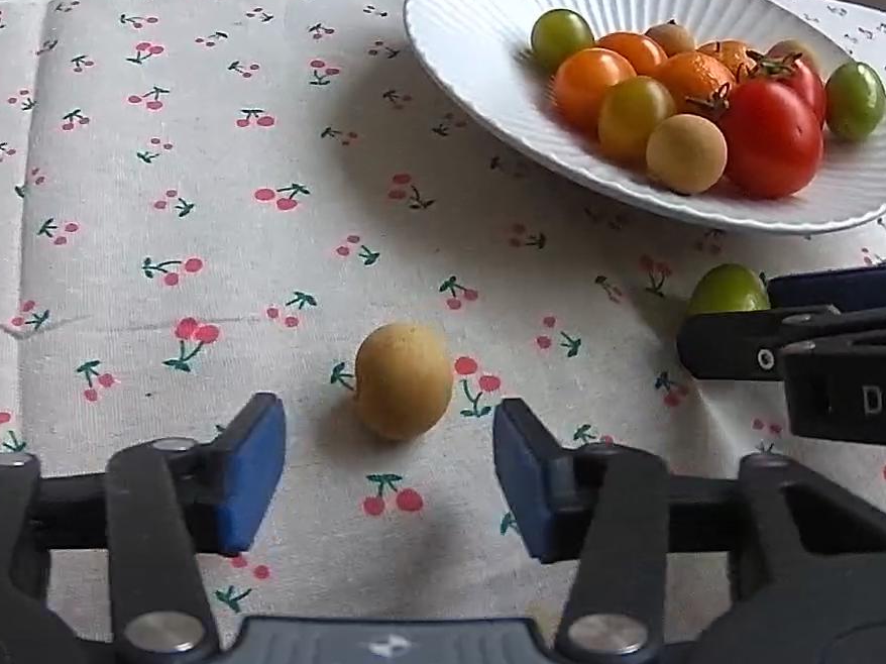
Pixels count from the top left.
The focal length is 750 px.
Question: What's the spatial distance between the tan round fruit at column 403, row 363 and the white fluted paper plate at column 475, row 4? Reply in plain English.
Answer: Taking depth into account, the tan round fruit at column 403, row 363 and the white fluted paper plate at column 475, row 4 are 185 mm apart.

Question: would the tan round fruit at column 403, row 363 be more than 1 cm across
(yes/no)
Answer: Yes.

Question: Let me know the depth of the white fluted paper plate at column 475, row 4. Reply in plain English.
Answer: The depth of the white fluted paper plate at column 475, row 4 is 299 mm.

